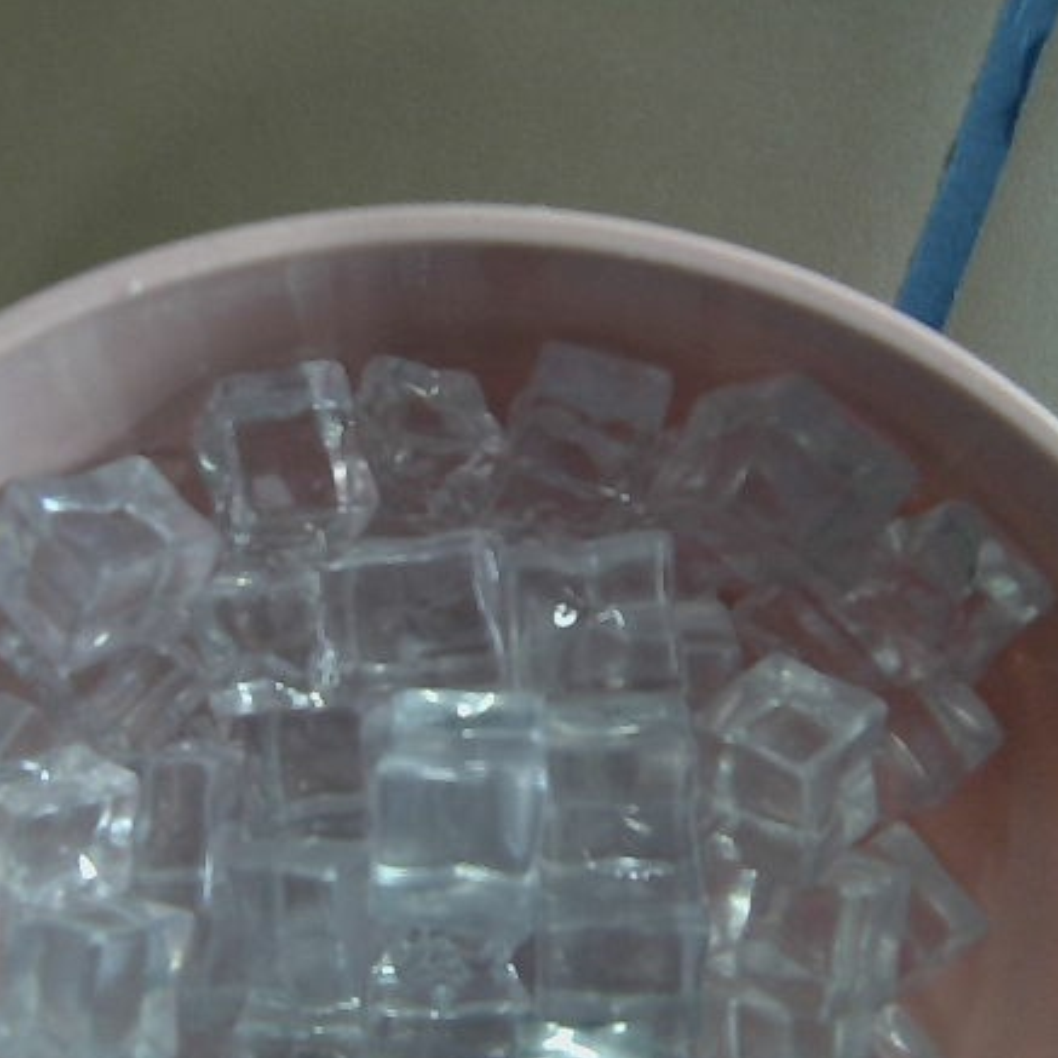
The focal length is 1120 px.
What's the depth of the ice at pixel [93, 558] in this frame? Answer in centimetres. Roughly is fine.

Approx. 15 centimetres.

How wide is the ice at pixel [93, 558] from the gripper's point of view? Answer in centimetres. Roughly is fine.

Approx. 3 centimetres.

